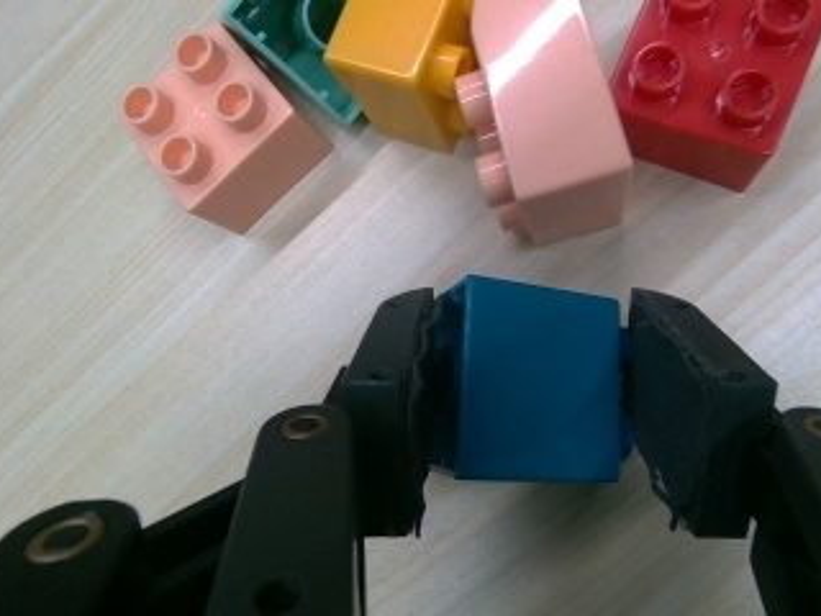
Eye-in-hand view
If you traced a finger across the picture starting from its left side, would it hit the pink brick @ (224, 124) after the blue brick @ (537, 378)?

no

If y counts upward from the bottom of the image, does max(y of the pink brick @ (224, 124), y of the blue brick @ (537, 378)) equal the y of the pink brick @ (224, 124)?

yes

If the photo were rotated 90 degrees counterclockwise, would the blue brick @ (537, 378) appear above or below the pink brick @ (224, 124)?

above

